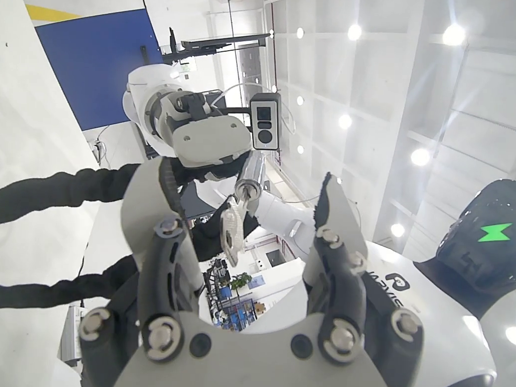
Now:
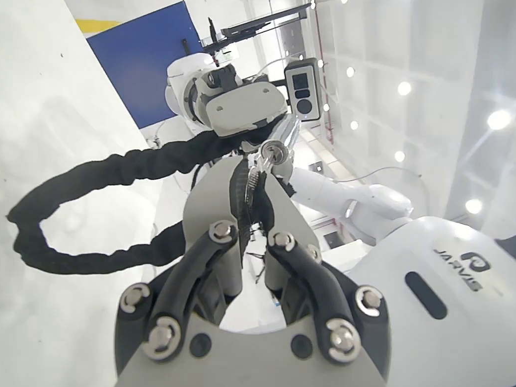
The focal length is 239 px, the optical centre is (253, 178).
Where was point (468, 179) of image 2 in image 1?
[393, 206]
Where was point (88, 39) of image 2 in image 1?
[37, 28]
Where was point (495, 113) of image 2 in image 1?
[418, 150]
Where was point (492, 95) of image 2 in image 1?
[416, 135]
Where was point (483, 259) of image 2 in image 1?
[404, 279]
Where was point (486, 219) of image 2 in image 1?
[406, 242]
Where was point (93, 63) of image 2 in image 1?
[38, 56]
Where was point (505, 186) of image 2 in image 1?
[423, 213]
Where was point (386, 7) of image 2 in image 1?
[335, 48]
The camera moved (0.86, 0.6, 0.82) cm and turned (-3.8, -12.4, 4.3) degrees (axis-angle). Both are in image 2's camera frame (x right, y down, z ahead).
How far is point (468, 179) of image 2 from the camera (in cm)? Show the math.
Match in image 1: (393, 206)
Lens distortion: too large to triangulate
Depth: about 362.7 cm
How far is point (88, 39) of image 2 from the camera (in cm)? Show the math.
Match in image 1: (37, 28)
Lens distortion: too large to triangulate
Depth: about 90.9 cm
